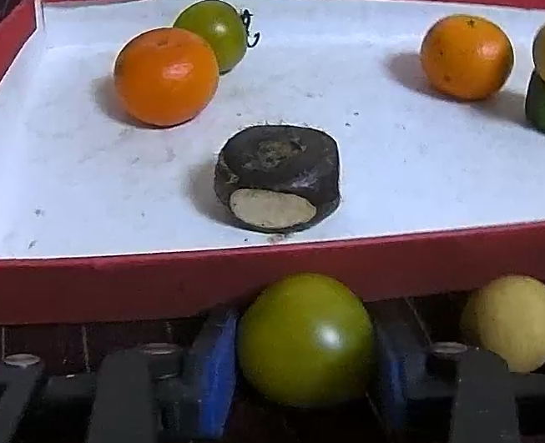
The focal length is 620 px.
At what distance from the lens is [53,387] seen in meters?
0.096

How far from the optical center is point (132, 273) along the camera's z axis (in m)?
0.152

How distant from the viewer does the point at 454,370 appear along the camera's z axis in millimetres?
101

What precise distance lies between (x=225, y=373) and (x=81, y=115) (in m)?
0.166

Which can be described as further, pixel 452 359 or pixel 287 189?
pixel 287 189

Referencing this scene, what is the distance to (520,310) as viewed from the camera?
15.4 cm

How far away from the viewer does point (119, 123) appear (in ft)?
0.827

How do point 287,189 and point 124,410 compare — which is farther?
point 287,189

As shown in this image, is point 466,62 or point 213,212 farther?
point 466,62

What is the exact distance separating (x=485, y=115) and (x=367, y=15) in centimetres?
9.0

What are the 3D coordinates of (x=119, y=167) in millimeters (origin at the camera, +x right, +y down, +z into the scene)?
(-57, -20, 229)

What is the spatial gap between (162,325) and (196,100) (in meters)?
0.105

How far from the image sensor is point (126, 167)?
0.752 feet

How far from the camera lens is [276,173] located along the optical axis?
194mm

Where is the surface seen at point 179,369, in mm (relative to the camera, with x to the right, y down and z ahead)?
(-17, 27, 110)

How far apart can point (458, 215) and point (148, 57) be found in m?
0.132

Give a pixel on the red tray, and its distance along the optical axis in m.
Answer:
(110,282), 0.154 m

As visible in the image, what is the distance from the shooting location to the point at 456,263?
6.74 inches

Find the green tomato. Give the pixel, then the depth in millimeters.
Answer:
[307, 339], 130 millimeters
